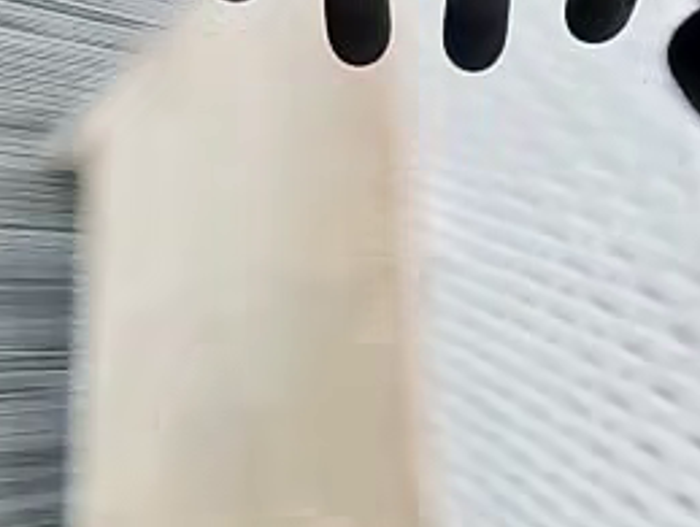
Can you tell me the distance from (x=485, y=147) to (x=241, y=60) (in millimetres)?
210

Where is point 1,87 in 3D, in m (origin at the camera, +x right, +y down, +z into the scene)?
(-0.247, -0.127, 0.624)

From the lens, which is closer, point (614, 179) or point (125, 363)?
point (614, 179)

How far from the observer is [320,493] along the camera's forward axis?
1.229 ft

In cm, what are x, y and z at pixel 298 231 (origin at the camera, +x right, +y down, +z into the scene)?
(-2.4, -1.6, 40.7)

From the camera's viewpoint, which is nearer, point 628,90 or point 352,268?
point 628,90

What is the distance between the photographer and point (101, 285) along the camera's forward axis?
589mm

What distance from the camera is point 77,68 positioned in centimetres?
65.9

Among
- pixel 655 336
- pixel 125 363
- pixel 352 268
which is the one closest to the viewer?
pixel 655 336

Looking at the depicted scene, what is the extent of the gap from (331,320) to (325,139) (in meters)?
0.085

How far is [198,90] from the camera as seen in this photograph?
51.4 centimetres

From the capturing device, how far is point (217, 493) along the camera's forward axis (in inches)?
17.37

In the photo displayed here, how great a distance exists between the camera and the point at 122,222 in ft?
1.887

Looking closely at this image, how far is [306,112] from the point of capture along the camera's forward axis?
41.3cm

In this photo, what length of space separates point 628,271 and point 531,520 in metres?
0.088

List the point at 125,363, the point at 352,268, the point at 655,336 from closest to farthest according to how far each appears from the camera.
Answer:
the point at 655,336 < the point at 352,268 < the point at 125,363

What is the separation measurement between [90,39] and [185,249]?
264 millimetres

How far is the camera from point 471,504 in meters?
0.303

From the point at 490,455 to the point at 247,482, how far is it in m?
0.161

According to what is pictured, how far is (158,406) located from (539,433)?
0.924 feet

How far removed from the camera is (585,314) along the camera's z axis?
268 mm

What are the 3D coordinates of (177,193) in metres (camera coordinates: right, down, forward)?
(-0.102, -0.043, 0.516)

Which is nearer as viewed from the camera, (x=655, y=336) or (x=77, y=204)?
(x=655, y=336)
